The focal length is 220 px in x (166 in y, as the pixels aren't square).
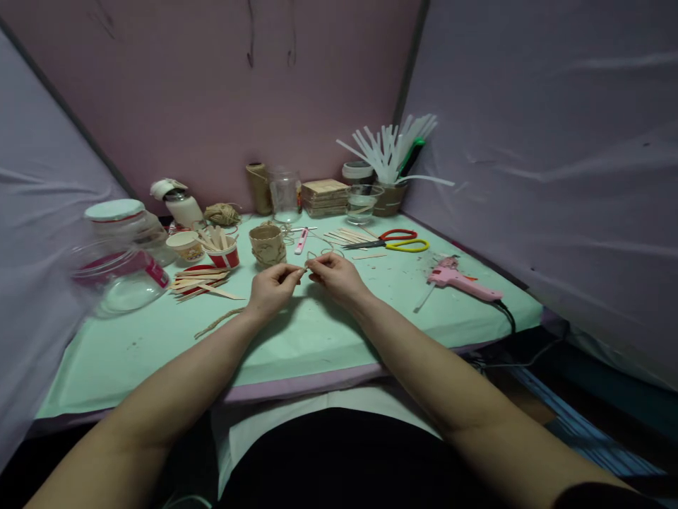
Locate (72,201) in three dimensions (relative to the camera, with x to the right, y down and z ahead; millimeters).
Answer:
(-507, -137, 321)

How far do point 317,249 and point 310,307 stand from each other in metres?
0.201

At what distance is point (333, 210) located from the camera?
2.274 feet

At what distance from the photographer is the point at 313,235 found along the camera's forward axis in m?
0.589

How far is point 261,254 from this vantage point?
429 millimetres

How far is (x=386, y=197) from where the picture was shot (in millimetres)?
666

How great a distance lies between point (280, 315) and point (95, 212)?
0.423 m

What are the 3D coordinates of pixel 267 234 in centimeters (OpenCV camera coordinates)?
(-14.8, -5.6, 44.4)

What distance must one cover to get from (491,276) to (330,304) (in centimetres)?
32.0

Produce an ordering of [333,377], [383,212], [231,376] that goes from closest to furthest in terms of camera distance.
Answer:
1. [231,376]
2. [333,377]
3. [383,212]

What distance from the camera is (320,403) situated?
30.7cm

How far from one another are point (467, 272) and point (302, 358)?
0.388 metres

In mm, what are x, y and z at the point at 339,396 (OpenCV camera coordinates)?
(-2, 263, 321)

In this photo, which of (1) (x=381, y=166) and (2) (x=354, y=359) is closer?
(2) (x=354, y=359)

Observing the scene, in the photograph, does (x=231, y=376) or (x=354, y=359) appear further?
(x=354, y=359)

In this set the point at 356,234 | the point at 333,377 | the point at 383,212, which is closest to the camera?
the point at 333,377

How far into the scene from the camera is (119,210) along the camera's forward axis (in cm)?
33.4

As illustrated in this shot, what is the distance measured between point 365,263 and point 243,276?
0.271 m

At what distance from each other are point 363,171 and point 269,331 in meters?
0.597

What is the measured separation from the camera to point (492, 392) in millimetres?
300

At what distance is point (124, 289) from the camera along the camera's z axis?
38.0 cm

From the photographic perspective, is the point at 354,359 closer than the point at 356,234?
Yes

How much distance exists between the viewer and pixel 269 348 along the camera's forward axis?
32.2 cm
